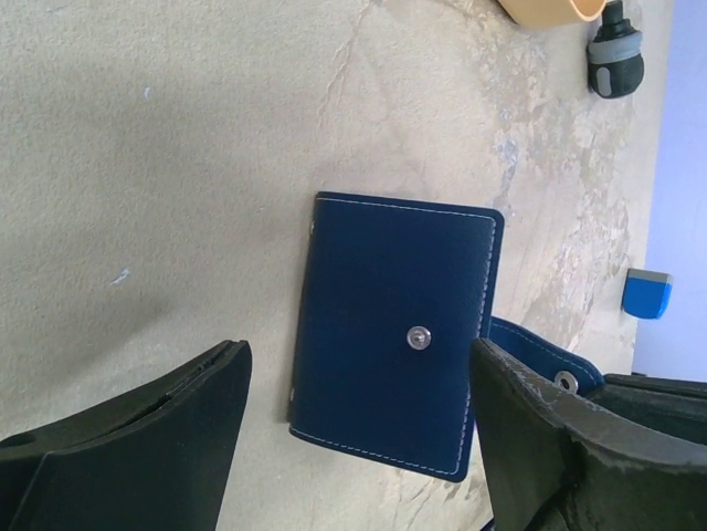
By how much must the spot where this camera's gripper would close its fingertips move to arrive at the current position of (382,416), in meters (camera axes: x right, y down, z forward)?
(0.010, 0.033, 0.037)

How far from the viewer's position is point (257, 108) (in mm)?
180

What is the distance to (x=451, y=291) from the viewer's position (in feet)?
0.585

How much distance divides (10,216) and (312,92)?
0.114 meters

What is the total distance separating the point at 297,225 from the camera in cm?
20.0

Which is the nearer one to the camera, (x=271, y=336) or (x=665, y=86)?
(x=271, y=336)

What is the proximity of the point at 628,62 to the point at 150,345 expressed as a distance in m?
0.377

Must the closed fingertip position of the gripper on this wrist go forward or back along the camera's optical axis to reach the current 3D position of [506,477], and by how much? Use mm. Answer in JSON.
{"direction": "back", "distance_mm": 44}

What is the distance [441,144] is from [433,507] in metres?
0.229

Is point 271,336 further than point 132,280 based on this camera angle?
Yes

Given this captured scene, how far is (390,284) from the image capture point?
187mm

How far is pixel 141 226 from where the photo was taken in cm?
15.8

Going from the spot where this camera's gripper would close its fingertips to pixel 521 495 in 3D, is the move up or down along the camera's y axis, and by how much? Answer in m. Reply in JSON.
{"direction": "down", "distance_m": 0.020}

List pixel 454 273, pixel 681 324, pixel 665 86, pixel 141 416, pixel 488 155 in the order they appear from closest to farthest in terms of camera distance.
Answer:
1. pixel 141 416
2. pixel 454 273
3. pixel 488 155
4. pixel 665 86
5. pixel 681 324

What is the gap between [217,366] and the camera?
0.119 meters

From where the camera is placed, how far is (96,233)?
0.491 ft

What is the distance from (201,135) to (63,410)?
0.323ft

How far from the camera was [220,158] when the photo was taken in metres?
0.173

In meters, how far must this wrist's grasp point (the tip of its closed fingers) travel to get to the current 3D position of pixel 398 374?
0.042

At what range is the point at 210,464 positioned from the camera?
0.115 m

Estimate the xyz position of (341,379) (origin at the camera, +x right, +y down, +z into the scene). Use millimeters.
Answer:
(-4, 46, 192)

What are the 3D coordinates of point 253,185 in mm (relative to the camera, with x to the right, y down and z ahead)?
(-38, -30, 184)

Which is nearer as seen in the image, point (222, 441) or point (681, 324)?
point (222, 441)

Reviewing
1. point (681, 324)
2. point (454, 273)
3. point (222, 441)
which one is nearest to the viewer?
point (222, 441)

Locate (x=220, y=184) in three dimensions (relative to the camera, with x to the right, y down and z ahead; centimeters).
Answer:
(-4.8, -2.9, 17.4)

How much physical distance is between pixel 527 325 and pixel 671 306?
0.337 metres

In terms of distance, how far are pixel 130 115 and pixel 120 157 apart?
0.013 m
